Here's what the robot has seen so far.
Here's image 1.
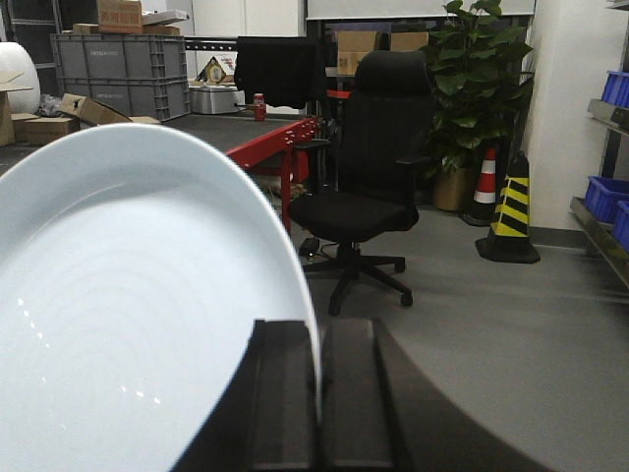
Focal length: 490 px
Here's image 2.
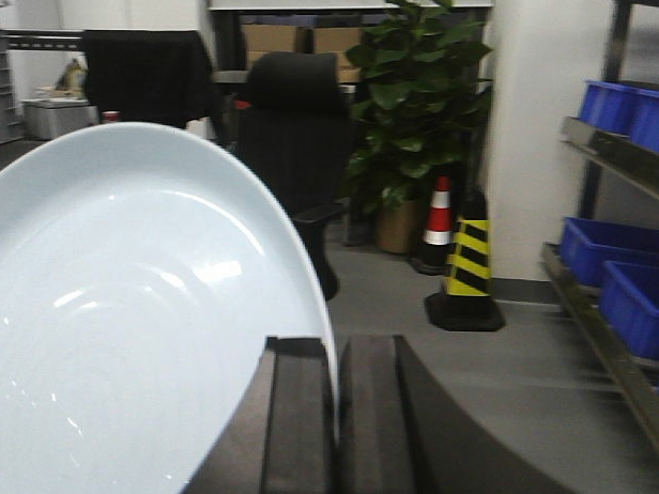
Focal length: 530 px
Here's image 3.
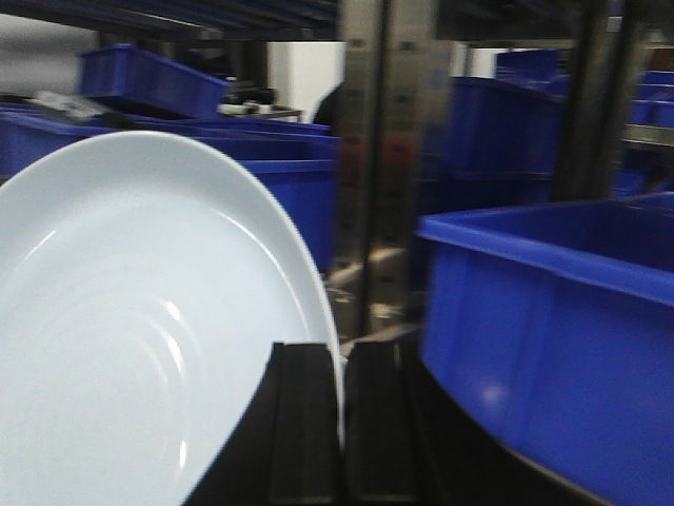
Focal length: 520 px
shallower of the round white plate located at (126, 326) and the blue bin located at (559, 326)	The round white plate.
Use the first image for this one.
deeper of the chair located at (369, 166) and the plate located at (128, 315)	The chair.
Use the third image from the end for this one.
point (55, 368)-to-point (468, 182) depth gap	10 ft.
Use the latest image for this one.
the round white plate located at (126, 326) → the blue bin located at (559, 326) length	1 ft.
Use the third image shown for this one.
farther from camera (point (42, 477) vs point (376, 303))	Point (376, 303).
